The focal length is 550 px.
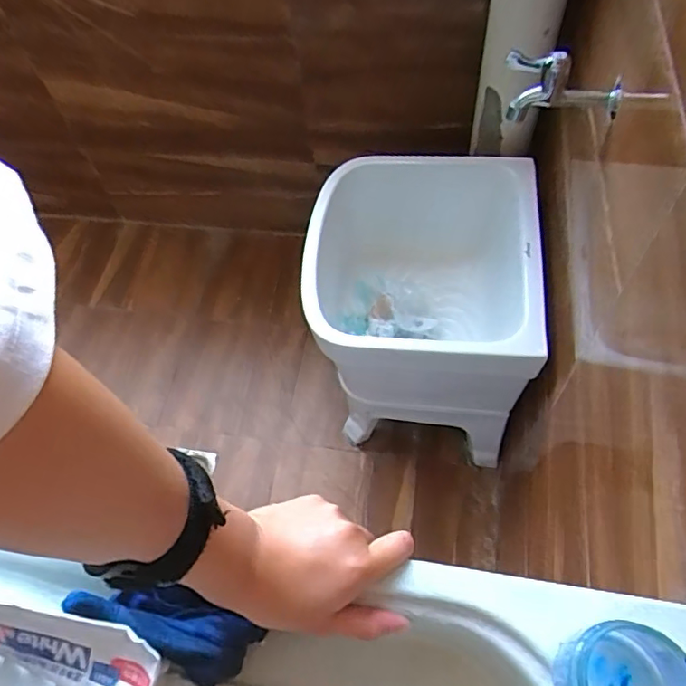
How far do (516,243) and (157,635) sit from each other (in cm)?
91.4

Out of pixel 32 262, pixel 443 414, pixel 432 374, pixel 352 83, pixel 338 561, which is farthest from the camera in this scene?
pixel 352 83

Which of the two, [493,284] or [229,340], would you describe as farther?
[229,340]

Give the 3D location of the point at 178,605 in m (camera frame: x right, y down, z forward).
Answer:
(-0.108, 0.173, 0.364)

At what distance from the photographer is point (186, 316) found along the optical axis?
1439 millimetres

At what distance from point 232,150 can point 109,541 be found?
126.7 centimetres

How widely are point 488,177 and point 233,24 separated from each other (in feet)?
1.90

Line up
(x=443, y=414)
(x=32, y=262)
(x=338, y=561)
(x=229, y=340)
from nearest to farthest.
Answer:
(x=32, y=262), (x=338, y=561), (x=443, y=414), (x=229, y=340)

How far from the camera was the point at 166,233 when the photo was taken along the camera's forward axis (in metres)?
1.59

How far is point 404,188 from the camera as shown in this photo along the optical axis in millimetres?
1062

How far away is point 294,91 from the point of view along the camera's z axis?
1.20m

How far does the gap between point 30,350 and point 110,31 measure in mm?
1226

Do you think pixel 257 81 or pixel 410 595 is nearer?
pixel 410 595

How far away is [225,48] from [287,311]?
61.1 cm

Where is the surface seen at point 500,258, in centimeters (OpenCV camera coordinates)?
(30.6, -16.5, 107.8)

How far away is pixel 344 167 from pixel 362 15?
28.4cm

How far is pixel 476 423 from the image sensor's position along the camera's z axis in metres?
1.06

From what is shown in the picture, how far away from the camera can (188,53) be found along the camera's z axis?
1.15m

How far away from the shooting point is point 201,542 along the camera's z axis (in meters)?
0.25

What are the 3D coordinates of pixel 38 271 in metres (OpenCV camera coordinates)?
(-0.096, -0.022, 0.175)

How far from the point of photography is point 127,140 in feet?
4.48

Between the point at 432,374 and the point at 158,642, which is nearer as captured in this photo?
the point at 158,642

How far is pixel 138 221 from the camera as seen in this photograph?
1.61 m
